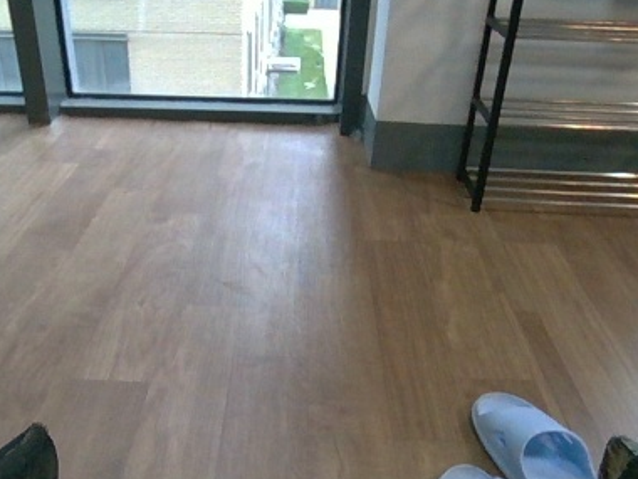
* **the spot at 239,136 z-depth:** 170.7 centimetres.
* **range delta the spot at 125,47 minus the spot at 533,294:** 84.1 centimetres.
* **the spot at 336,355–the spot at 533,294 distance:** 36.4 centimetres.
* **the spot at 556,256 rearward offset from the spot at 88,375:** 36.2 centimetres.
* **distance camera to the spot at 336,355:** 92.3 centimetres.
